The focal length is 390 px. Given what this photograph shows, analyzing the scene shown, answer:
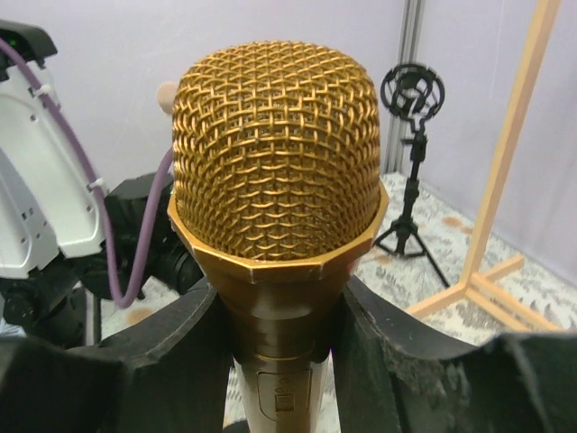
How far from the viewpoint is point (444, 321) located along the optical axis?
0.564 metres

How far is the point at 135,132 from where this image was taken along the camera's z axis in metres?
0.735

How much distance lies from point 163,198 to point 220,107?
1.017ft

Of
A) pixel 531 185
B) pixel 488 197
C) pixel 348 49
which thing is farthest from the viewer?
pixel 348 49

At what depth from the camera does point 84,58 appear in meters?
0.645

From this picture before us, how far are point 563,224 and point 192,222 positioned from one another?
73.4 centimetres

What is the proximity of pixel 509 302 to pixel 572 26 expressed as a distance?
0.406 m

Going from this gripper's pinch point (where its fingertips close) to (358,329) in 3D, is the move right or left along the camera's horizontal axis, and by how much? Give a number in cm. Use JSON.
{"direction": "right", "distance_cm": 1.8}

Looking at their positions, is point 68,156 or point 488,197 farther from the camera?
point 488,197

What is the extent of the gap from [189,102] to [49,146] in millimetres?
333

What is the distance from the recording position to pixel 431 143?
2.919 ft

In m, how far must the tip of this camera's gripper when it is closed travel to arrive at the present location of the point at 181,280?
0.239

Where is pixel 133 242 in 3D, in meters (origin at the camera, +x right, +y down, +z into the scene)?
(-0.154, 0.026, 0.385)

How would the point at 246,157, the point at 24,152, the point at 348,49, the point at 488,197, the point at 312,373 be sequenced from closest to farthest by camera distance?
1. the point at 246,157
2. the point at 312,373
3. the point at 24,152
4. the point at 488,197
5. the point at 348,49

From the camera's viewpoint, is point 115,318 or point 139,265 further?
point 115,318

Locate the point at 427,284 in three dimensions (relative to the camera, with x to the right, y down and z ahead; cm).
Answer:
(22.5, 11.0, 63.2)

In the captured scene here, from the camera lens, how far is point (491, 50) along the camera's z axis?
692 mm

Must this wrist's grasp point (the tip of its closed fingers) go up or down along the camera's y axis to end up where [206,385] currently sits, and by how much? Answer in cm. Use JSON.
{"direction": "down", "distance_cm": 2.1}

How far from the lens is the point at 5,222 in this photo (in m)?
0.399

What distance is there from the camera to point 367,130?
0.079 meters

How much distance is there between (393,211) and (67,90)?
0.654 metres

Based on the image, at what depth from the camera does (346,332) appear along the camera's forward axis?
9.9cm

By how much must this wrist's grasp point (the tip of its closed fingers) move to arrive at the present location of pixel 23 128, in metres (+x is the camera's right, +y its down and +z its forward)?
(-0.226, -0.096, 0.182)

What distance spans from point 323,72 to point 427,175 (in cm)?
90.8

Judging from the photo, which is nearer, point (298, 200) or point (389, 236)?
point (298, 200)

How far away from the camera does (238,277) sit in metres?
0.082

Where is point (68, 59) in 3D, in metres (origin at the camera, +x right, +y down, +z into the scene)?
(-0.365, -0.260, 0.638)
